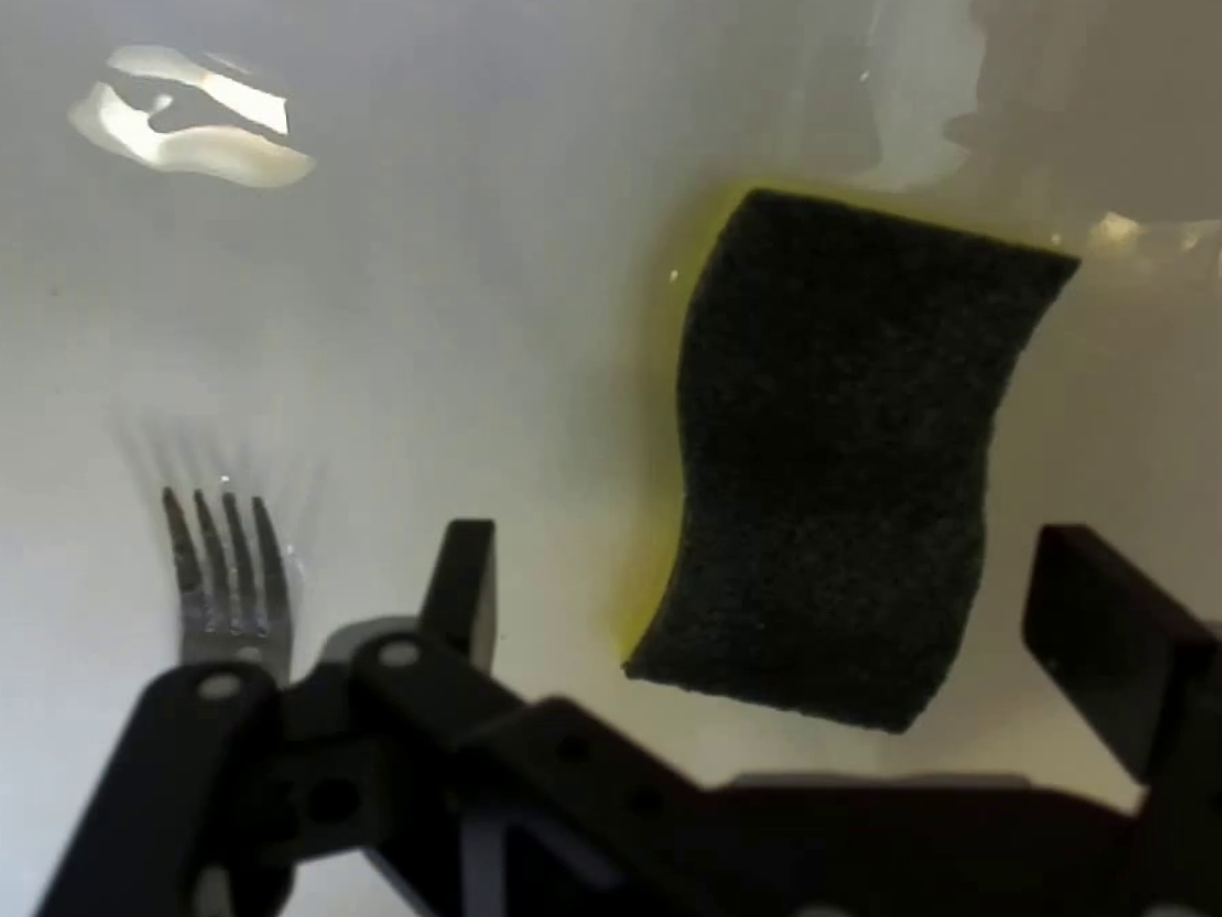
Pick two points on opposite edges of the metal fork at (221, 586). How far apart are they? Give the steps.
Real span ≈ 2.6 cm
Opposite edges: (179, 592), (287, 579)
Apparent span = sqrt((287 - 179)^2 + (592 - 579)^2) = 109 px
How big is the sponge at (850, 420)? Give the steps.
Real span ≈ 11.3 cm
Opposite edges: (784, 706), (898, 216)
Apparent span = sqrt((898 - 784)^2 + (706 - 216)^2) = 503 px
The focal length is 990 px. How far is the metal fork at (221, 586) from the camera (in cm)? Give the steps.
Distance = focal length * real span / apparent span = 990 * 2.6 / 109 = 23.6 cm
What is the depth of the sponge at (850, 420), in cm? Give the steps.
Distance = focal length * real span / apparent span = 990 * 11.3 / 503 = 22.2 cm
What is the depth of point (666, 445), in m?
0.235
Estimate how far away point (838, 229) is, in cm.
20.0
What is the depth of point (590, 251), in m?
0.219
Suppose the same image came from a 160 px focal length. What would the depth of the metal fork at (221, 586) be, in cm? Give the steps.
Distance = focal length * real span / apparent span = 160 * 2.6 / 109 = 3.8 cm
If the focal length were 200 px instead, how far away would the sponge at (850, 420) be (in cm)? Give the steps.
Distance = focal length * real span / apparent span = 200 * 11.3 / 503 = 4.5 cm
